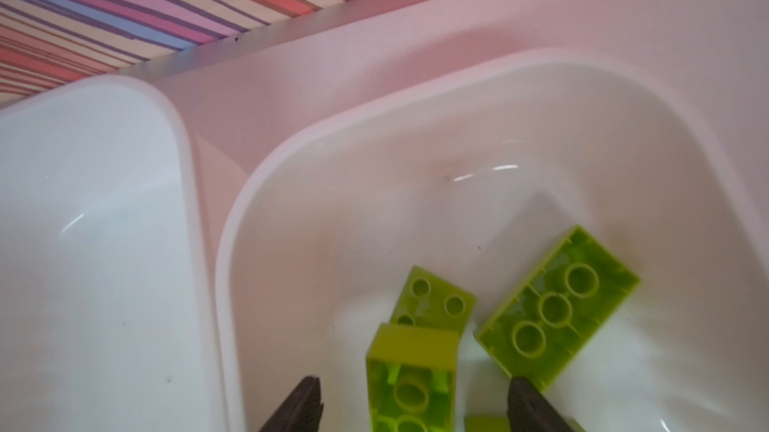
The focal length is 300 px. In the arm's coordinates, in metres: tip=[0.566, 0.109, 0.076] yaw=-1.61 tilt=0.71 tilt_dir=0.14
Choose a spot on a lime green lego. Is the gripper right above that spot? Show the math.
Lime green lego: at (413, 401)
Spot straight below the gripper: (412, 383)
Gap right in the picture ≈ 0.000 m
Gap up in the picture ≈ -0.006 m
Picture right, in the arm's axes = (cos(yaw), sin(yaw)) = (cos(-1.61), sin(-1.61)) = (-0.039, -0.999)
Picture up, in the arm's axes = (-sin(yaw), cos(yaw)) = (0.999, -0.039)
Move = gap right × picture right + gap up × picture up = 0.000 × (-0.039, -0.999) + (-0.006) × (0.999, -0.039) = (-0.006, 0.000) m
Target = tip + move = (0.566, 0.109) + (-0.006, 0.000) = (0.560, 0.109) m
Distance to move = √((-0.006)² + 0.000²) = 0.006 m
Lined up (within 0.02 m)? 0.006 < 0.02, so yes
